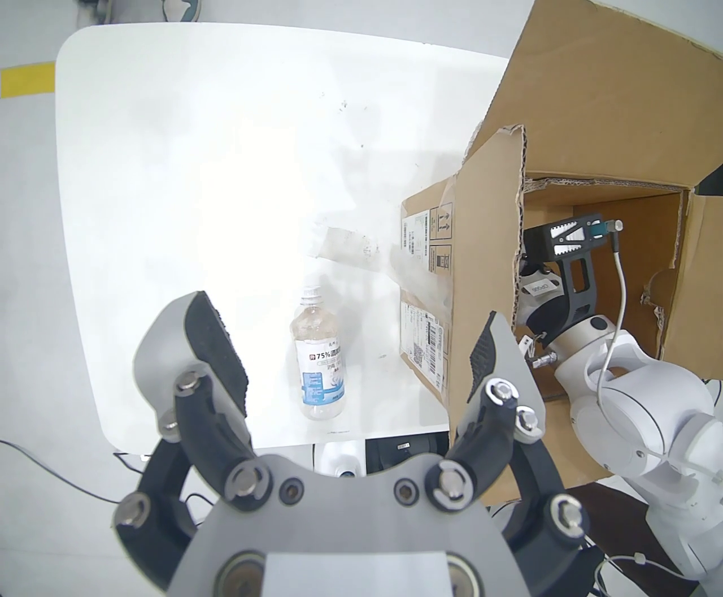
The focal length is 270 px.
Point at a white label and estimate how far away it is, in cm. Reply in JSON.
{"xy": [319, 357], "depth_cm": 35.1}
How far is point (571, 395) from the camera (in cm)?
25.5
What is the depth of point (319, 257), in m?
0.385
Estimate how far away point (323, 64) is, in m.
0.337
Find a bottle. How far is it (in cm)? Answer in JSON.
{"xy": [314, 330], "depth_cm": 35.0}
